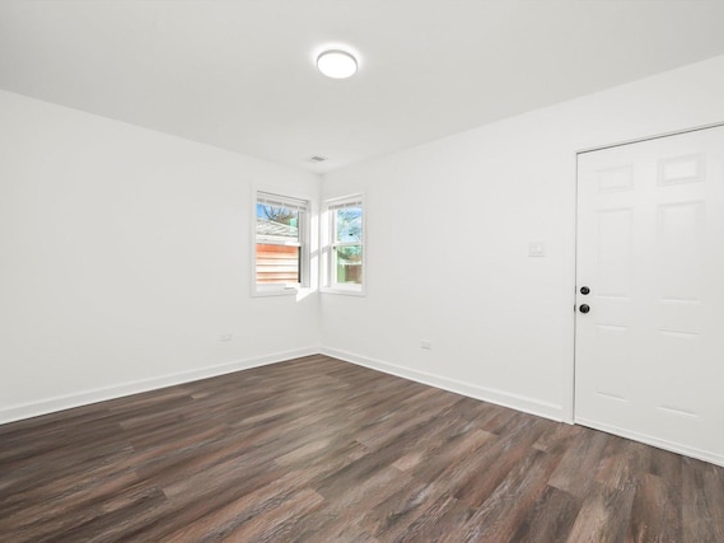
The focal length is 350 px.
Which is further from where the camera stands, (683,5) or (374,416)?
(374,416)

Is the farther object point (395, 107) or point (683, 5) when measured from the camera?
point (395, 107)

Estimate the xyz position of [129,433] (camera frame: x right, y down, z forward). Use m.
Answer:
(-1.74, 1.21, 2.69)

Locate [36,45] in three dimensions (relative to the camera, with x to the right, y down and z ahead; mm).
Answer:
(-2047, -1429, 2296)

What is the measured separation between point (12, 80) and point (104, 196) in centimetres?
99

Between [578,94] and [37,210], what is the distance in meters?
4.53

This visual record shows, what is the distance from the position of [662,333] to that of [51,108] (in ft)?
16.9

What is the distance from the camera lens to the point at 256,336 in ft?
14.6

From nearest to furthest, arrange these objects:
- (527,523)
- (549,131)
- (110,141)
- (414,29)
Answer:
(527,523)
(414,29)
(549,131)
(110,141)

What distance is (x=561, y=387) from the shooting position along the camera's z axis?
277cm

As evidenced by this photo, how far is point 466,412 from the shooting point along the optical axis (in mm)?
2981

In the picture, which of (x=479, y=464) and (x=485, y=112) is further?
(x=485, y=112)

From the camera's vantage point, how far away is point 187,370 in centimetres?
388

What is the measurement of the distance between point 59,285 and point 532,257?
4.13m

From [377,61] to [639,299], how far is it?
252 centimetres

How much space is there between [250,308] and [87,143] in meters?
2.26

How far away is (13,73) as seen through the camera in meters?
2.62

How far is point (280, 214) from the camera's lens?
15.8 feet

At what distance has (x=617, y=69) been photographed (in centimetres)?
230

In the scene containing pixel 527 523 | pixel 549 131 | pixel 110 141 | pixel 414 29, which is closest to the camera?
pixel 527 523

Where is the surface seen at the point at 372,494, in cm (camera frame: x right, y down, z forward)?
(6, 123, 192)

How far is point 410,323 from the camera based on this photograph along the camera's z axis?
13.1ft

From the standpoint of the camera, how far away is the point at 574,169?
2726mm
